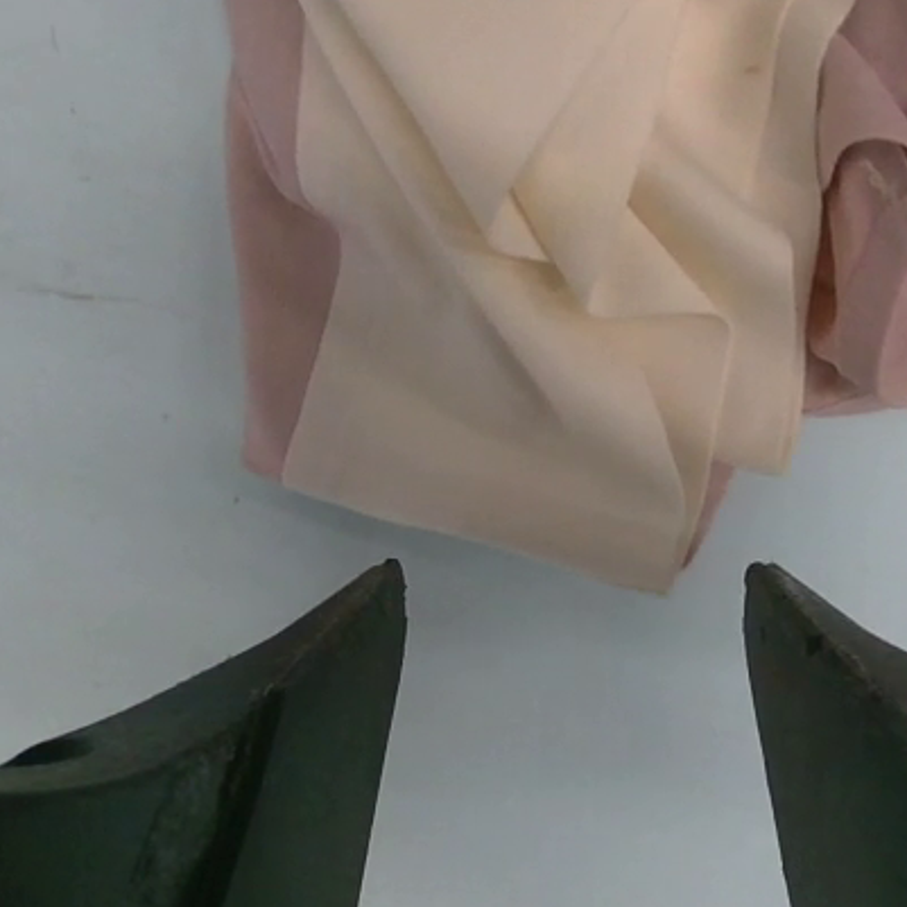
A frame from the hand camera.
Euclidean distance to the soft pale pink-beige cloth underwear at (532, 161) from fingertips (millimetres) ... 68
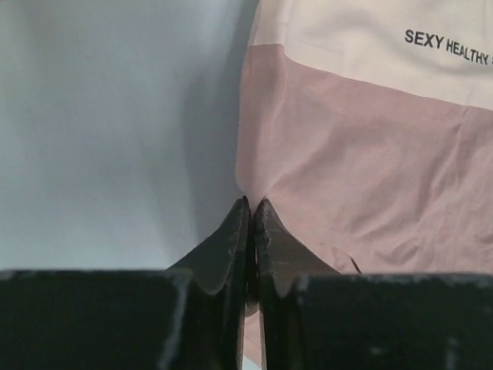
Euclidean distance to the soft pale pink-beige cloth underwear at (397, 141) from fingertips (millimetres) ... 114
